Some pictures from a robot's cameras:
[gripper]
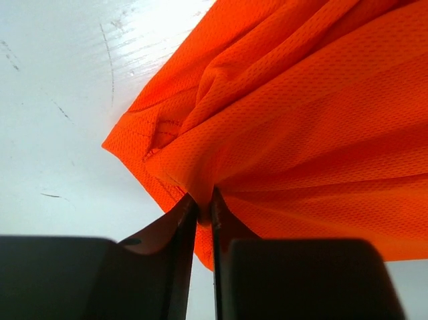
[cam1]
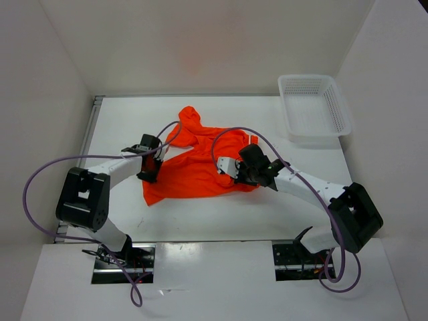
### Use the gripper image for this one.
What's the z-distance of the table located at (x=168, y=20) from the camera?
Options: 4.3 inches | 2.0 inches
4.3 inches

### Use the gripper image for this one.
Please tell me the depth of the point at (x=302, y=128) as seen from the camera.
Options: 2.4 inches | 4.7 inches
4.7 inches

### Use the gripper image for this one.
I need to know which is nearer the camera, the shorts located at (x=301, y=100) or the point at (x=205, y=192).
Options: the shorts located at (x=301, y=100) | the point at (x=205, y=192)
the shorts located at (x=301, y=100)

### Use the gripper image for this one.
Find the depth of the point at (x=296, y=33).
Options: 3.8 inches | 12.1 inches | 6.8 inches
3.8 inches

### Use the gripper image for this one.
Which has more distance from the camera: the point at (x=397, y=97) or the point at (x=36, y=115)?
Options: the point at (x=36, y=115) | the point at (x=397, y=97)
the point at (x=36, y=115)

